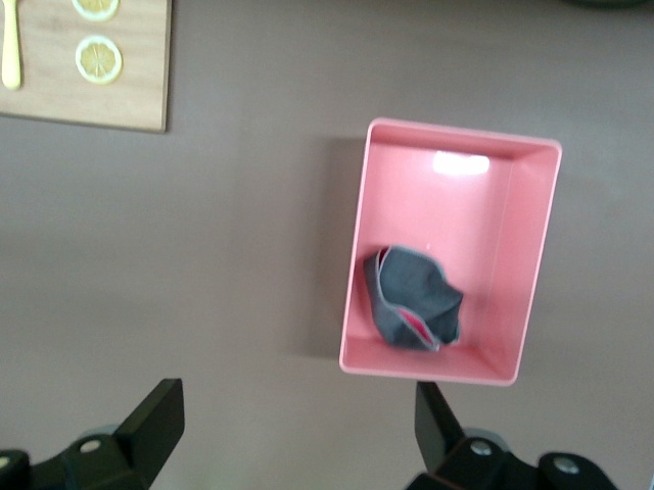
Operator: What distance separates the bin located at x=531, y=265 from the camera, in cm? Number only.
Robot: 52.6
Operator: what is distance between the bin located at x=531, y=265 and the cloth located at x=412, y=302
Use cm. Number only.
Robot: 17.2
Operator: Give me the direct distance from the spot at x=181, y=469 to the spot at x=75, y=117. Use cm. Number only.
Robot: 56.5
